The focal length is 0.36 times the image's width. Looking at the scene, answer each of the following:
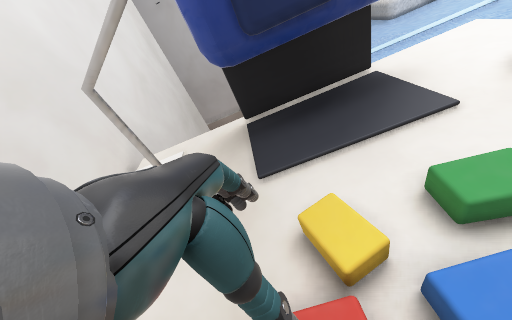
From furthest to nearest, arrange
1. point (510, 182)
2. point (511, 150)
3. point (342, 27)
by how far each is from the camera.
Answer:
point (342, 27) → point (511, 150) → point (510, 182)

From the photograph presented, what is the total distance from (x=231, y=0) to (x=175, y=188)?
45.3 centimetres

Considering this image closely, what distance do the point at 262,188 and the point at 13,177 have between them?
15.89 inches

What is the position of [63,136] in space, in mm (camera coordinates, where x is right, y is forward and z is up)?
(-559, 570, 68)

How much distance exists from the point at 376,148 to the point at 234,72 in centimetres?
43.7

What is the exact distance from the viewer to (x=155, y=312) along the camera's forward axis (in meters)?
0.316

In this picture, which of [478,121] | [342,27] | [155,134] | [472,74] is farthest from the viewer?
[155,134]

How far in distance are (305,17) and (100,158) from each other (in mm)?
740

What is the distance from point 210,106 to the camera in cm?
247.0

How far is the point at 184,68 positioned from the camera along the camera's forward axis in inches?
85.83

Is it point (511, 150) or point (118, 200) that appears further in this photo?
point (511, 150)

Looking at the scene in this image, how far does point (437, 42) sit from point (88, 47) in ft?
4.214

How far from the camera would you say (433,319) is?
0.205 meters

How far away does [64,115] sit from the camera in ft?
1.957

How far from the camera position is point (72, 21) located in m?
0.770

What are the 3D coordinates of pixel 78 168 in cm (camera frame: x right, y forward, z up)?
(-52.2, 57.7, -2.5)

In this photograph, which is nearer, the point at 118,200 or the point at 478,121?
the point at 118,200

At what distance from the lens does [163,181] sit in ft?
0.246

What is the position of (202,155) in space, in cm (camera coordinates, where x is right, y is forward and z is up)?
(-3.4, 12.6, 0.3)

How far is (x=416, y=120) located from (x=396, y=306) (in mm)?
362

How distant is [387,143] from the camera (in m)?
0.401

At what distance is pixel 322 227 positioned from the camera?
0.880 feet

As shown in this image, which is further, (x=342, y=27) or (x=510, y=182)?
(x=342, y=27)
